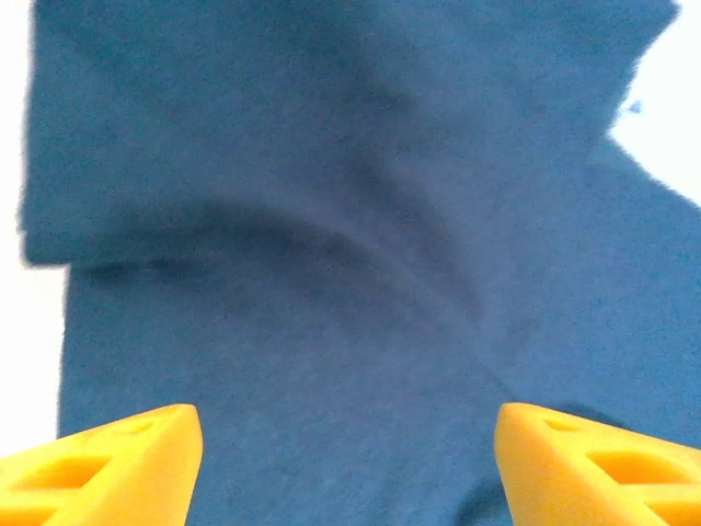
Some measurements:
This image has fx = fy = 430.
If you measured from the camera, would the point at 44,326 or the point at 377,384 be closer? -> the point at 44,326
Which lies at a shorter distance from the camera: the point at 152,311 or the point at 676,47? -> the point at 152,311
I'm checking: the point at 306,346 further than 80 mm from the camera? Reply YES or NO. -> YES
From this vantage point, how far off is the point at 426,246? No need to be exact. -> 144 mm
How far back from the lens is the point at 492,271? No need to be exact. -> 153 mm
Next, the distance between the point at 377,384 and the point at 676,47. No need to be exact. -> 162 mm
